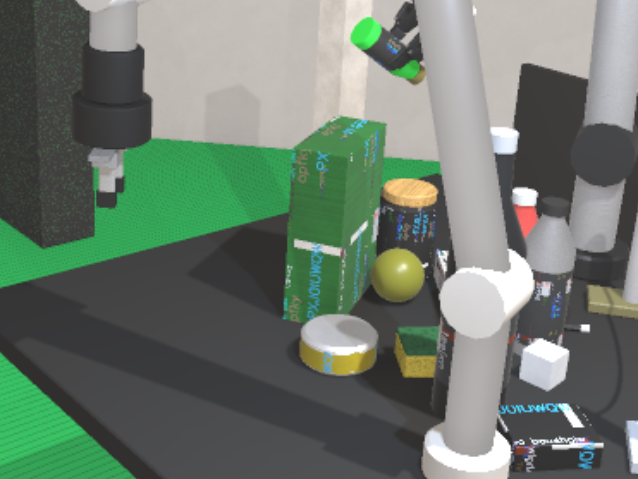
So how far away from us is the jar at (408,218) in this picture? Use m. 1.30 meters
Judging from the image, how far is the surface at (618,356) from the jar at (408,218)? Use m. 0.30 meters
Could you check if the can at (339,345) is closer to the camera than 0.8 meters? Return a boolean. false
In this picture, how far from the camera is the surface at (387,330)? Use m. 1.22 meters
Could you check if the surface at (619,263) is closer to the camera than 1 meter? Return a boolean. false
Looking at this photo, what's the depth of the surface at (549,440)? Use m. 0.98 meters
